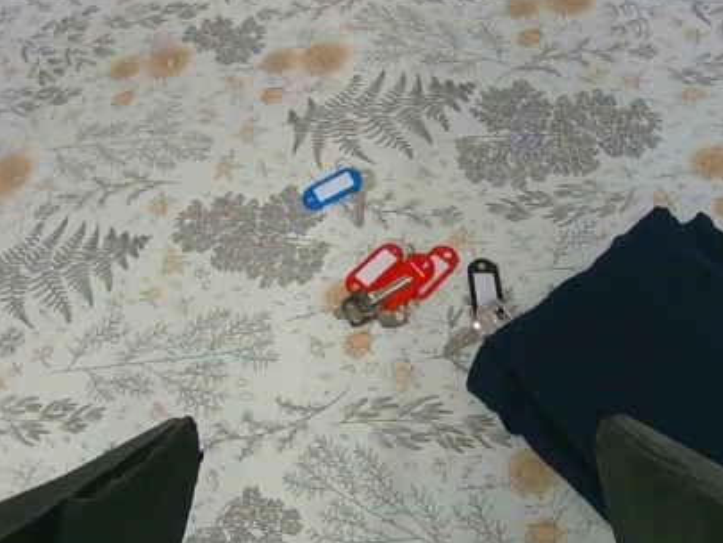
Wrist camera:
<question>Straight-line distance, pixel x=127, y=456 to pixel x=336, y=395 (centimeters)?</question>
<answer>34.8 centimeters</answer>
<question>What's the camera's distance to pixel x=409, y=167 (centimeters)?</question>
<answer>54.6 centimeters</answer>
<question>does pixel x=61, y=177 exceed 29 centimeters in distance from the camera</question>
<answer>Yep</answer>
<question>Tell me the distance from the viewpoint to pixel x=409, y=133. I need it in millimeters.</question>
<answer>565 millimeters</answer>
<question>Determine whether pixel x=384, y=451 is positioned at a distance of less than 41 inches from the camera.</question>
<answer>Yep</answer>
